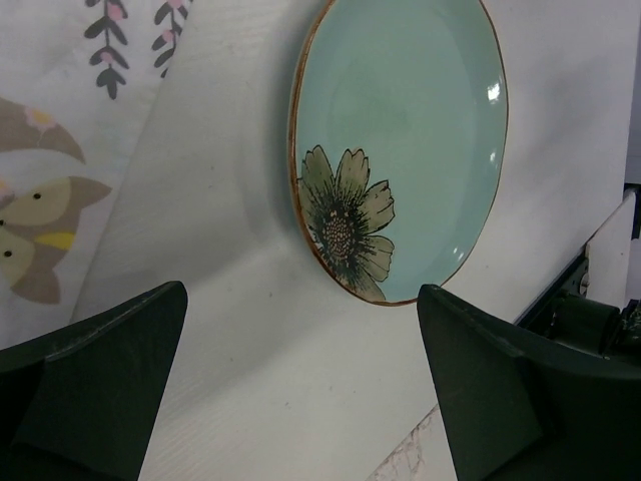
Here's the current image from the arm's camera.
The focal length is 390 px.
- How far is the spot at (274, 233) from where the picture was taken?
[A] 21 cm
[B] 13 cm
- [A]
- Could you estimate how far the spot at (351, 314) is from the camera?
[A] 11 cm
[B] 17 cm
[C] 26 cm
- [C]
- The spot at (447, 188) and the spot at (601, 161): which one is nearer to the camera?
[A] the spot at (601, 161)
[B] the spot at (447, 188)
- [B]
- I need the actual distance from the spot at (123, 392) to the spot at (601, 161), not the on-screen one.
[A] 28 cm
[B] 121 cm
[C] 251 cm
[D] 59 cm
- [D]
